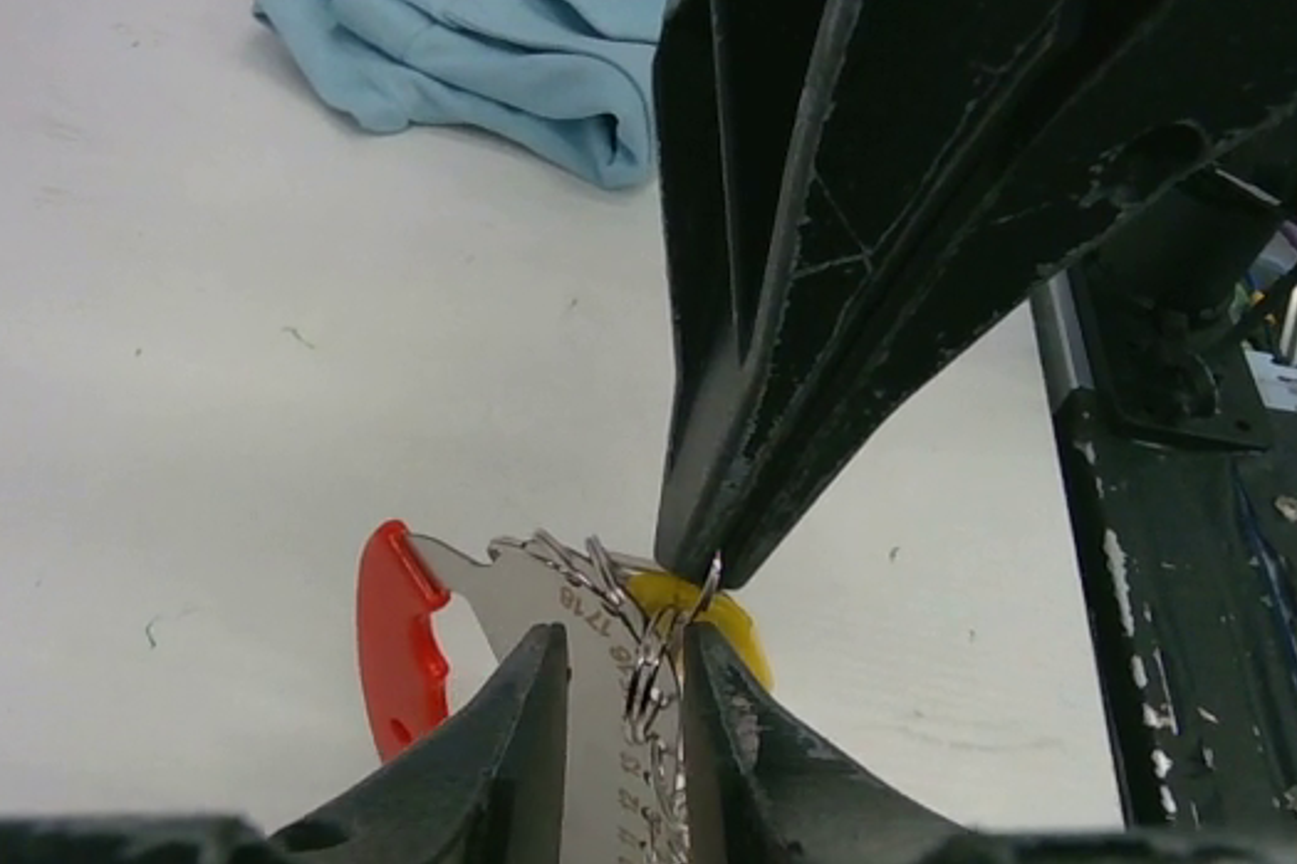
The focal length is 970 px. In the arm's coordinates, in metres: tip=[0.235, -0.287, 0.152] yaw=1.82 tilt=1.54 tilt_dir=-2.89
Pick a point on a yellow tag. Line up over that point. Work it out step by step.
Yellow tag: at (657, 590)
Where the gripper would land: (621, 640)
Error right in the picture ≈ 0.004 m
Error up in the picture ≈ 0.002 m
Picture right, in the arm's axes = (cos(yaw), sin(yaw)) = (cos(1.82), sin(1.82)) = (-0.247, 0.969)
Picture up, in the arm's axes = (-sin(yaw), cos(yaw)) = (-0.969, -0.247)
Move = error right · picture right + error up · picture up = 0.004 · (-0.247, 0.969) + 0.002 · (-0.969, -0.247) = (-0.003, 0.003) m
Target = tip + move = (0.235, -0.287) + (-0.003, 0.003) = (0.232, -0.284) m
Distance to move = √((-0.003)² + 0.003²) = 0.004 m
Lined up to begin with (within 0.02 m)? 0.004 < 0.02, so yes
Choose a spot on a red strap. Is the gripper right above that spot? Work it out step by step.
Red strap: at (409, 689)
Where the gripper would land: (621, 640)
Error right in the picture ≈ -0.043 m
Error up in the picture ≈ 0.023 m, after correcting for the viewing angle (in raw pixels, the point is below the landing spot)
Picture right, in the arm's axes = (cos(yaw), sin(yaw)) = (cos(1.82), sin(1.82)) = (-0.247, 0.969)
Picture up, in the arm's axes = (-sin(yaw), cos(yaw)) = (-0.969, -0.247)
Move = error right · picture right + error up · picture up = -0.043 · (-0.247, 0.969) + 0.023 · (-0.969, -0.247) = (-0.012, -0.047) m
Target = tip + move = (0.235, -0.287) + (-0.012, -0.047) = (0.223, -0.334) m
Distance to move = √((-0.012)² + (-0.047)²) = 0.049 m
Lined up (within 0.02 m)? 0.049 ≥ 0.02, so no
